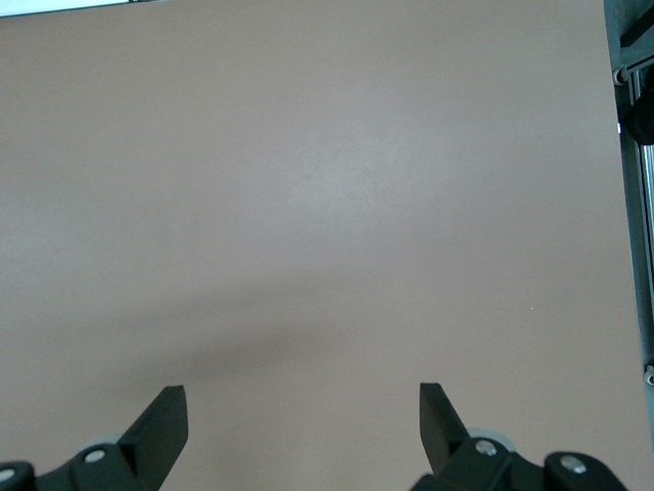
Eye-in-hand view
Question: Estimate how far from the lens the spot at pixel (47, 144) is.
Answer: 0.604 metres or so.

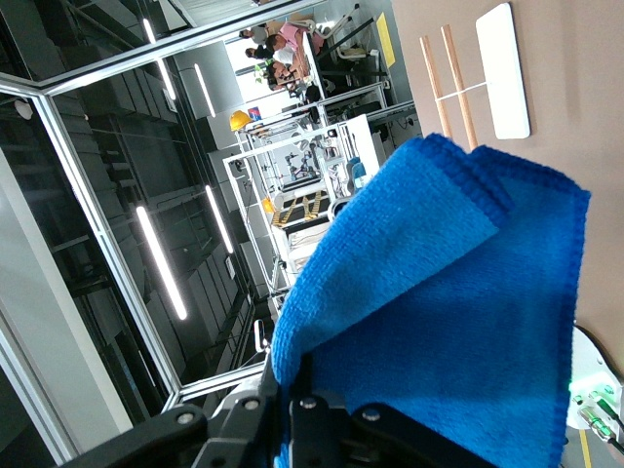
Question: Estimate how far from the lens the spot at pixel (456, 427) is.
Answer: 0.158 metres or so.

